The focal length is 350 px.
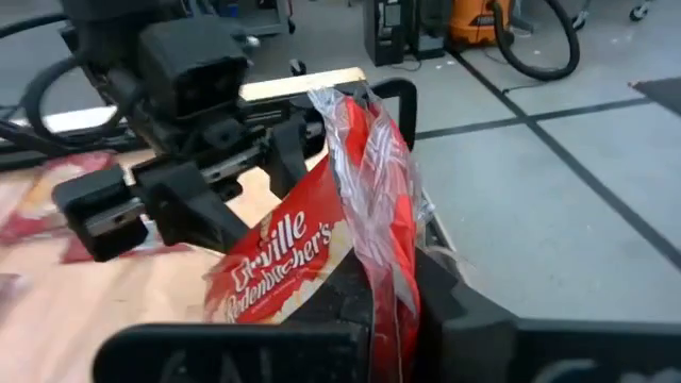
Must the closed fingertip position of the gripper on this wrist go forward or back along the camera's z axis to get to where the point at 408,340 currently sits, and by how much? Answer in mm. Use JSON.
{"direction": "back", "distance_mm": 37}

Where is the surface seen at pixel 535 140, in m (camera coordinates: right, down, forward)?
(1.035, -0.280, 1.823)

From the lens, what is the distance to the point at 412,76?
253.6 centimetres

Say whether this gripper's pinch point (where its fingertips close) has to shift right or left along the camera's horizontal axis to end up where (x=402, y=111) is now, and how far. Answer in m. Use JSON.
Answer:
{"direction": "right", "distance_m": 0.090}

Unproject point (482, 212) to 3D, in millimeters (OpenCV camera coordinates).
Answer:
(616, 82, 1499)

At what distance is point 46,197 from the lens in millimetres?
514

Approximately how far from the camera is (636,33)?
2.62 m

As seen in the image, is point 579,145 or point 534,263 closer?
point 534,263

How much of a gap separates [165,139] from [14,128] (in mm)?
529

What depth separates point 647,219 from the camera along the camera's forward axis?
1.37 m

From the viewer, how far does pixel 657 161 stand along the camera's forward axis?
5.259ft

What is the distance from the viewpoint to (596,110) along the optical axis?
196.5 cm

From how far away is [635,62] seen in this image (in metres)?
2.31

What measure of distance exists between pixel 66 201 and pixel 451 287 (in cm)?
19.3

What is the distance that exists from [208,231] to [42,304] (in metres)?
0.32

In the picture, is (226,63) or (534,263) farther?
(534,263)

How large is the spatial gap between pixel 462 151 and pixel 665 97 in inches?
50.42

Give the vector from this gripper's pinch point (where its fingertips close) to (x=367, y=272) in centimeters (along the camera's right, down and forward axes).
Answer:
(-0.5, -0.1, -3.3)

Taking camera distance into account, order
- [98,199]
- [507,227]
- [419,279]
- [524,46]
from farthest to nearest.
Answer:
1. [524,46]
2. [507,227]
3. [98,199]
4. [419,279]

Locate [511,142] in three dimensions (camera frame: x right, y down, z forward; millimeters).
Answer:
(911, -276, 1838)

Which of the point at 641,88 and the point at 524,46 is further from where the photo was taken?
the point at 524,46

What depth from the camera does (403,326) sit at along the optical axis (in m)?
0.08

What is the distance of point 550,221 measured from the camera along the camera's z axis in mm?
1419

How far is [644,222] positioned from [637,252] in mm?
172

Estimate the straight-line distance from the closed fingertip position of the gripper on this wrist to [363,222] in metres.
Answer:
0.03

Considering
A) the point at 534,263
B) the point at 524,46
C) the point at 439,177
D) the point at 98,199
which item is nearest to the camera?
the point at 98,199

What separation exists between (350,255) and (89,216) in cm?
16.9
